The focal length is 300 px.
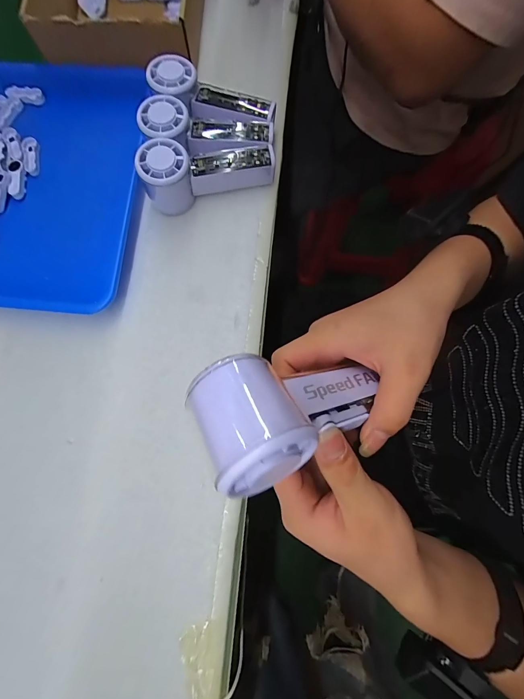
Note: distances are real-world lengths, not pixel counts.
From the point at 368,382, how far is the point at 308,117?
1.707 feet

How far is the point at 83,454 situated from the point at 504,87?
746 mm

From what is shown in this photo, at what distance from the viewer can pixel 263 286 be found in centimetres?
36.2

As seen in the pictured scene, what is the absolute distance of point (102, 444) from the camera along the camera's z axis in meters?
0.325

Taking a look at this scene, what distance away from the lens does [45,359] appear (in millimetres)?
335

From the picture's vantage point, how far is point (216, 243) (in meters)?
0.370

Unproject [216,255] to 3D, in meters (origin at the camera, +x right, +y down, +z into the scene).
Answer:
(-0.055, -0.114, 0.366)

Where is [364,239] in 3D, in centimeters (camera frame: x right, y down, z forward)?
(30.8, -33.2, 92.9)

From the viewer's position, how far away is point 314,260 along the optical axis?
1007 mm

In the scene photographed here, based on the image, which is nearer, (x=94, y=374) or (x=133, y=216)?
(x=94, y=374)

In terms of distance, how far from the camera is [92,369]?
0.333m

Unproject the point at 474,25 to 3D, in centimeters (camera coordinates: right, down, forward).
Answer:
(20.2, -31.0, 30.0)

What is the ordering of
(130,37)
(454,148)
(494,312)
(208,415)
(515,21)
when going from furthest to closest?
(454,148)
(130,37)
(515,21)
(494,312)
(208,415)

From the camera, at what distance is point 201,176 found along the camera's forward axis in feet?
1.154

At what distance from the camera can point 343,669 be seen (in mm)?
507

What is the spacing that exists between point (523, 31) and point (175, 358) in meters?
0.473

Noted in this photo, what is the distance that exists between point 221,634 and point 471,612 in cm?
21.4

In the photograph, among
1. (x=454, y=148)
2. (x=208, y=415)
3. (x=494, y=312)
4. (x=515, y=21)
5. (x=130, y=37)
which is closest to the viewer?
(x=208, y=415)

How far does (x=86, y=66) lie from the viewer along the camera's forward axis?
402 millimetres

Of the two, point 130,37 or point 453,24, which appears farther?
point 130,37

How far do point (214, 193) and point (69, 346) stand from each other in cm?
25.1

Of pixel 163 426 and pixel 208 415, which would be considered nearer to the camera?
pixel 208 415

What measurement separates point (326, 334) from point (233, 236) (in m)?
0.221
